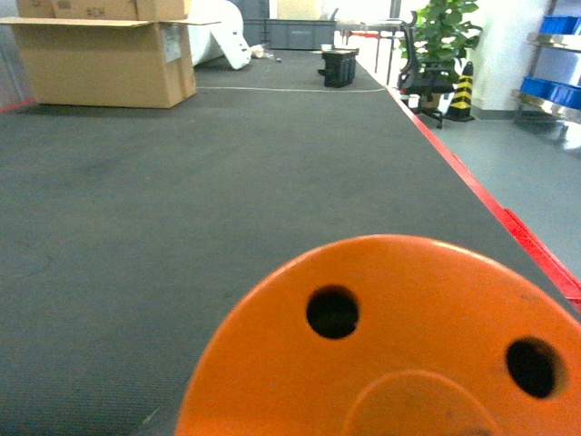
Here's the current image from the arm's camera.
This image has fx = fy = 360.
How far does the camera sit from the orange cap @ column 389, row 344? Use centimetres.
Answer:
It's about 7.4cm away.
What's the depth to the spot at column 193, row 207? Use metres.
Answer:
0.611m or so.
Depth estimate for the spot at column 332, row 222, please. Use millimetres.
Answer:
Maybe 579mm.
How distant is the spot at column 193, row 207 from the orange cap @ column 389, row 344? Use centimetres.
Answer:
Around 57.2cm.
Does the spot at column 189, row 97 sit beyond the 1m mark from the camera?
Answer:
yep
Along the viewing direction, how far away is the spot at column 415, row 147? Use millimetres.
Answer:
Estimated at 901mm.
